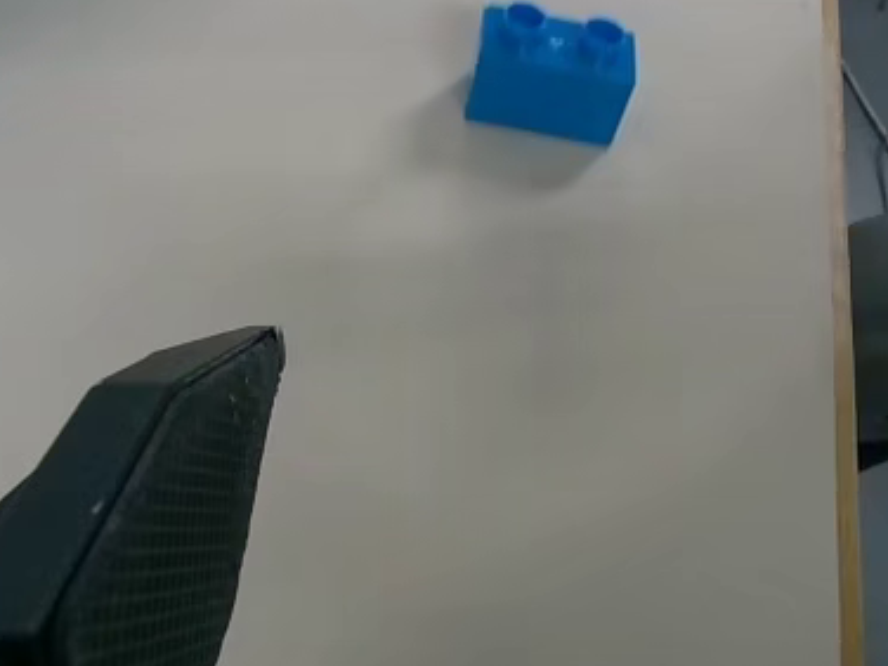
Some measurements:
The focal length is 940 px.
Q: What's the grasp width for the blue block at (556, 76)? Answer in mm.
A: 32 mm, roughly.
